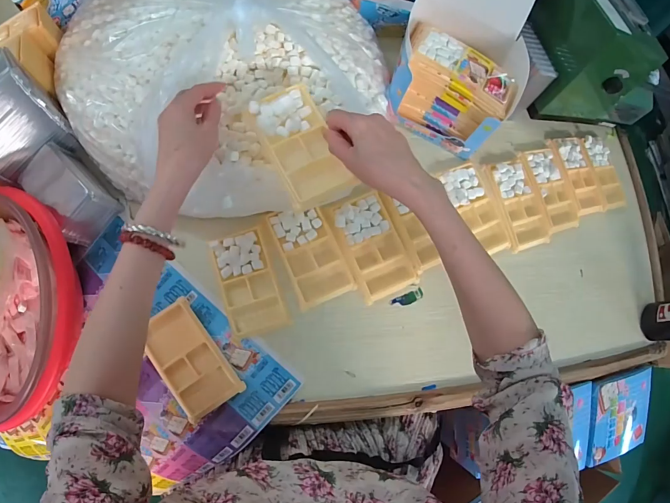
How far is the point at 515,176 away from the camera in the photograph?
54.5 centimetres

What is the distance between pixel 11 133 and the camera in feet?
1.17

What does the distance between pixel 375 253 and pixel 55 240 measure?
1.309 ft

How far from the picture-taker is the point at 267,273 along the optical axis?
0.48 m

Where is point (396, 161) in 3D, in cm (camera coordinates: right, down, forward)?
(5.7, -8.1, 34.0)

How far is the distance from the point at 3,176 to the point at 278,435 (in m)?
0.54

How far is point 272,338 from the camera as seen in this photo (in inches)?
18.63

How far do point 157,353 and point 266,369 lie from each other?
0.14 metres

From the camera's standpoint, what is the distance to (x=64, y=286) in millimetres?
345

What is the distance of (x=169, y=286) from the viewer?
466mm

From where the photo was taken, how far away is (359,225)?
0.50 m

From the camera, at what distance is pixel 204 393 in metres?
0.41

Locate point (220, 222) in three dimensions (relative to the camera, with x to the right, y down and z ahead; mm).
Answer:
(-148, -39, 483)

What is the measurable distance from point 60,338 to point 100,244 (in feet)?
0.58

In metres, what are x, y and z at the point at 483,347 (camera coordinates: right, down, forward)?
(0.142, 0.084, 0.333)

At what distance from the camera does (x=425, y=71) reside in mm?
448

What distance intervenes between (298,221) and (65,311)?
308 mm

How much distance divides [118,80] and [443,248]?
433 millimetres
